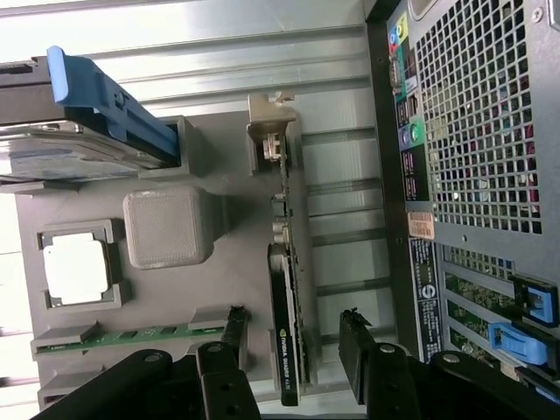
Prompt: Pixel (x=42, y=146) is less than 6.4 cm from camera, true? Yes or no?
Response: No

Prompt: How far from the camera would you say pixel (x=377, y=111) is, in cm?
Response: About 25.1 cm

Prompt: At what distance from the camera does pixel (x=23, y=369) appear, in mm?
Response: About 270 mm

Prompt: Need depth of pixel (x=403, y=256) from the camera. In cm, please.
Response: About 25.8 cm

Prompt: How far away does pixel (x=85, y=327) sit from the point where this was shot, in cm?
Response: About 25.0 cm

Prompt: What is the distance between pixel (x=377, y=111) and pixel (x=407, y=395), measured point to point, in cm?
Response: About 21.2 cm

